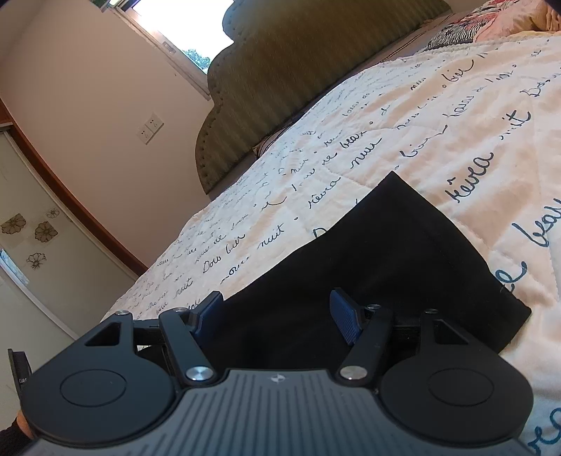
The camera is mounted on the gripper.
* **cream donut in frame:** false
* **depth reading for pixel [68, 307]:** 1.02 meters
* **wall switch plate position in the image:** [152, 126]
